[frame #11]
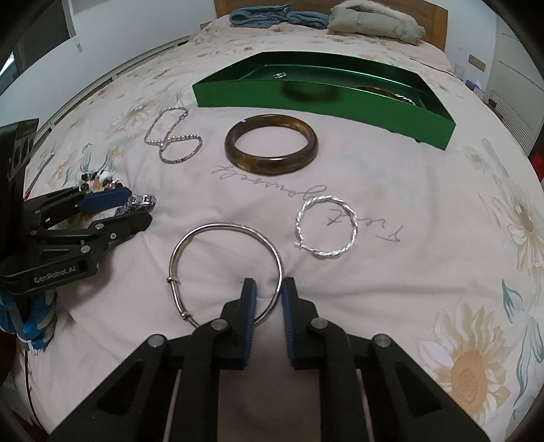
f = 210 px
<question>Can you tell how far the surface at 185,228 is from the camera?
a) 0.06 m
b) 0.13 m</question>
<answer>b</answer>
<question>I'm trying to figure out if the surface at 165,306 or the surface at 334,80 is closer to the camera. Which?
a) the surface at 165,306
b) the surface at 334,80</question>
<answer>a</answer>
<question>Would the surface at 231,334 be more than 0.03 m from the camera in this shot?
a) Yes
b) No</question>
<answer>a</answer>
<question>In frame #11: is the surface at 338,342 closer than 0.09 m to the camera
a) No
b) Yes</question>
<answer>b</answer>
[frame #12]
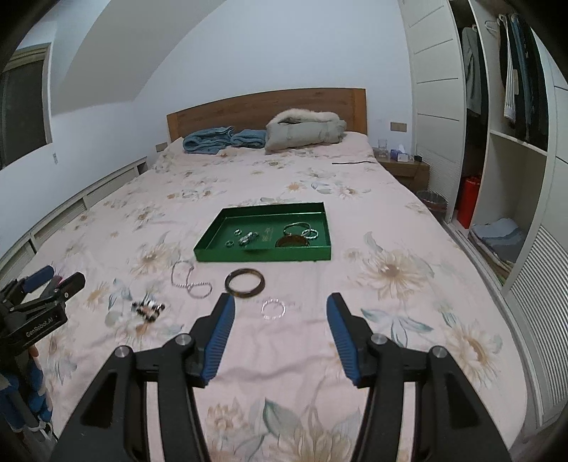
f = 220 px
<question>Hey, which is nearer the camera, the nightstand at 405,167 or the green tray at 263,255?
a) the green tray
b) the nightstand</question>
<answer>a</answer>
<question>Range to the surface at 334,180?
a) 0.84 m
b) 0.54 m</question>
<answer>a</answer>
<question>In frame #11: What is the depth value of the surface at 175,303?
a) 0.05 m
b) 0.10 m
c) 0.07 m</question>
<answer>b</answer>
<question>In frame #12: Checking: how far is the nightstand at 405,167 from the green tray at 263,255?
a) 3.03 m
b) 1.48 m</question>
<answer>b</answer>
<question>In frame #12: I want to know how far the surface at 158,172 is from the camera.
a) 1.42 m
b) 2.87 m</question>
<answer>a</answer>
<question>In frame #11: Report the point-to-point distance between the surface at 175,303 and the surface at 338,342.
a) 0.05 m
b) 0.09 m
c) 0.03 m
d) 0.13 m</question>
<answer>b</answer>
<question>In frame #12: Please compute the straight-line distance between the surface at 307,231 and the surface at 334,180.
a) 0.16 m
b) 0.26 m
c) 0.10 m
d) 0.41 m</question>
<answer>d</answer>
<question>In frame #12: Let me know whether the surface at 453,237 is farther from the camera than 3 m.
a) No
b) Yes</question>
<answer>a</answer>
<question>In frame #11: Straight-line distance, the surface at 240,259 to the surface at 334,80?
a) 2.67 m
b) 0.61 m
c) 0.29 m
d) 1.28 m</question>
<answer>c</answer>
